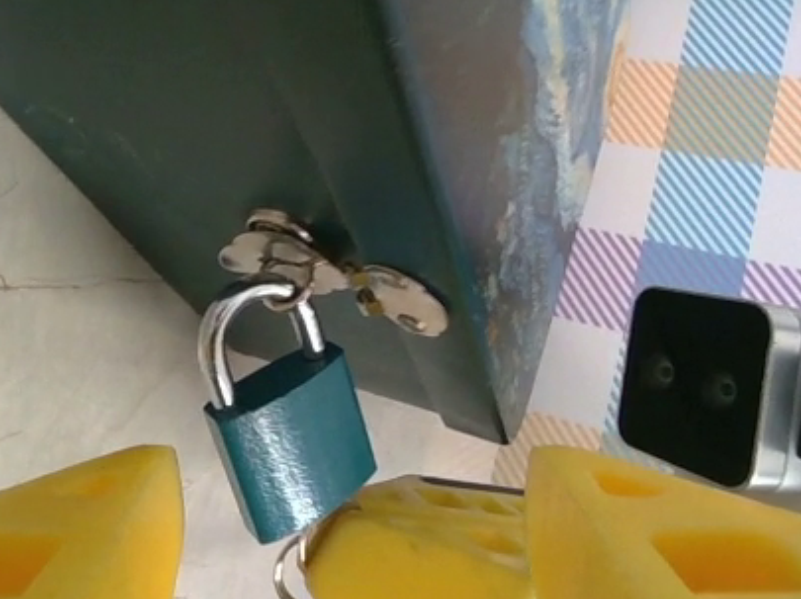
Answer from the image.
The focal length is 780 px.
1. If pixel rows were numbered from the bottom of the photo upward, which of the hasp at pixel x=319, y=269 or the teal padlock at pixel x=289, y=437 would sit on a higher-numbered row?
The hasp.
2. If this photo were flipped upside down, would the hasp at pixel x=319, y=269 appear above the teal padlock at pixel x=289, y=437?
No.
